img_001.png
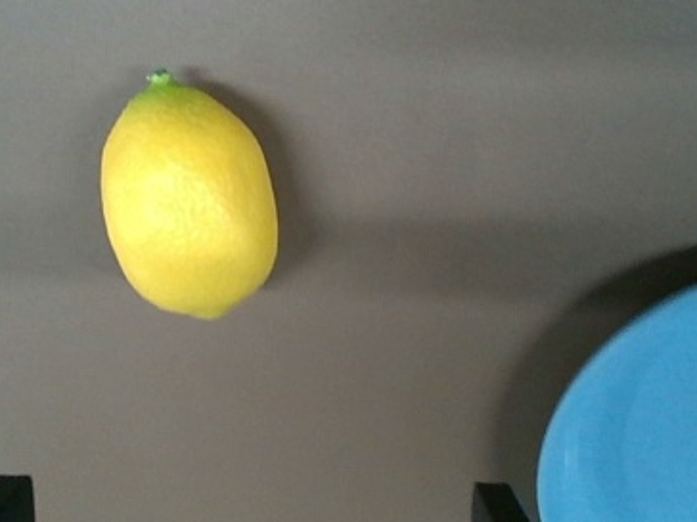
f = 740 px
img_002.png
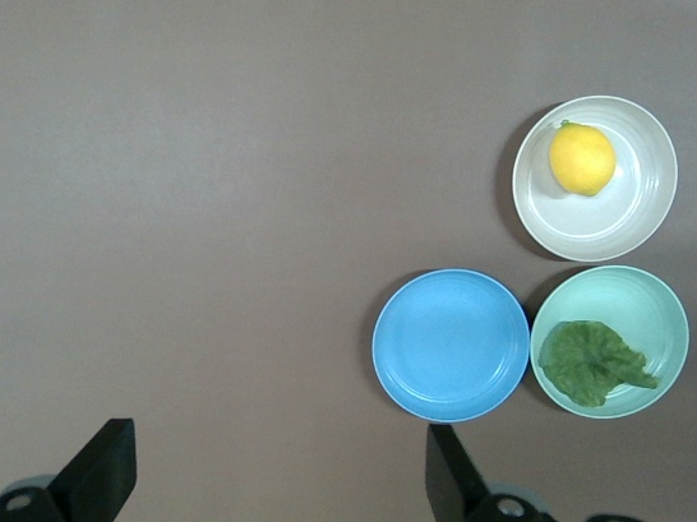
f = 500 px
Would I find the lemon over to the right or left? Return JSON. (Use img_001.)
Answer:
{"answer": "left"}
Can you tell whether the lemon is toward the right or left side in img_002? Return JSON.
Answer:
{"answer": "right"}
